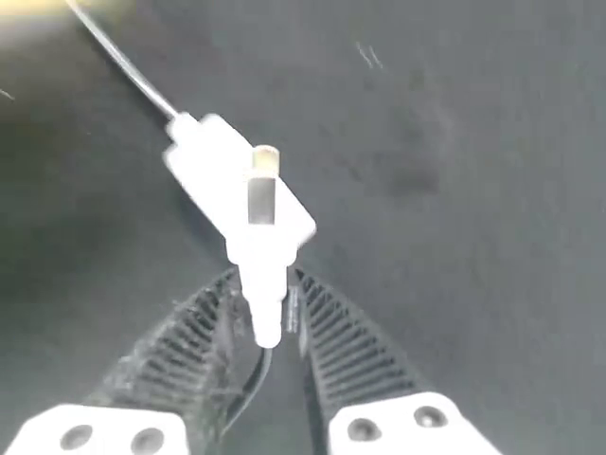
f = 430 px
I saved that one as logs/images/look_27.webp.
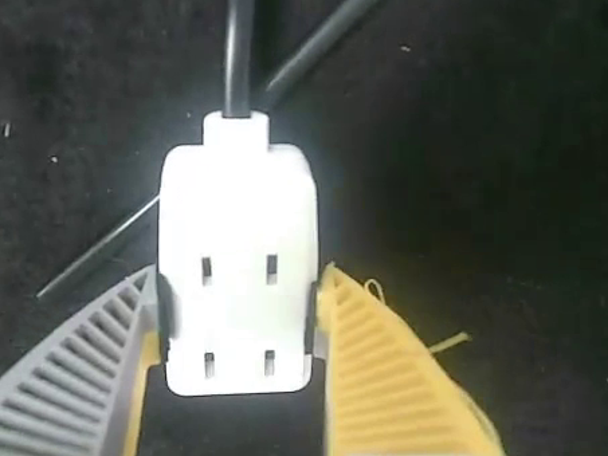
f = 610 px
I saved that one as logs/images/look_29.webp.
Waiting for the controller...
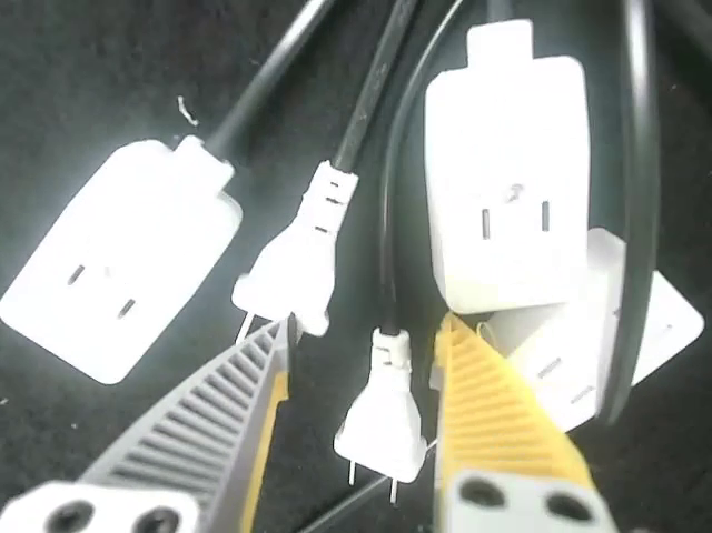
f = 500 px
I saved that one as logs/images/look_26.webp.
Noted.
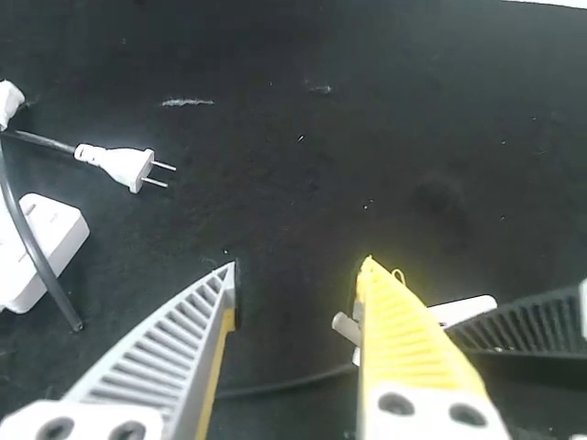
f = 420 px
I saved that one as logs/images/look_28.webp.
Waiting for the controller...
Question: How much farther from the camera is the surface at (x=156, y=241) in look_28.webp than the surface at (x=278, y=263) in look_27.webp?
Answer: 99 mm

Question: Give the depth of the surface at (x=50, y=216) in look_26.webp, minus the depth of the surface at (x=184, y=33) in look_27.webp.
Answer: -54 mm

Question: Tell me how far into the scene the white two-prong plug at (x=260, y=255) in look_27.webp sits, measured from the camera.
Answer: 112 mm

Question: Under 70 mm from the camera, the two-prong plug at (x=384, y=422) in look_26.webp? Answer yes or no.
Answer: No

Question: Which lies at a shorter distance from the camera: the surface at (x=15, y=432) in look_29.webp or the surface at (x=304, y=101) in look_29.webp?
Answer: The surface at (x=15, y=432) in look_29.webp

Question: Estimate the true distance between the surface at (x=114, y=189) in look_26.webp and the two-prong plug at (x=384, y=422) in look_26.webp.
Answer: 79 mm

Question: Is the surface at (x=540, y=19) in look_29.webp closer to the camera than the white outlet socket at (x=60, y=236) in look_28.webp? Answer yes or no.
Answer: Yes

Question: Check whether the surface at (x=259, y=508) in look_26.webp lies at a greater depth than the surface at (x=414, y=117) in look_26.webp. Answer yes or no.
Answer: Yes

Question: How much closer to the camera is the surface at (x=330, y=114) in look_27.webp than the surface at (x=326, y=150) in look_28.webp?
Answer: 80 mm

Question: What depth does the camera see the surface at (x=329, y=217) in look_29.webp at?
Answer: 129 mm

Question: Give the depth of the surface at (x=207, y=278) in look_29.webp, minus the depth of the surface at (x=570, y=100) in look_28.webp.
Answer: -228 mm

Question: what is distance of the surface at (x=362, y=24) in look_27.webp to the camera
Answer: 192 mm

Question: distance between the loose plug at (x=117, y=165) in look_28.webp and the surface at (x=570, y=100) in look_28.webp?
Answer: 351 mm

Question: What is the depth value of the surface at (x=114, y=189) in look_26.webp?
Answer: 98 mm

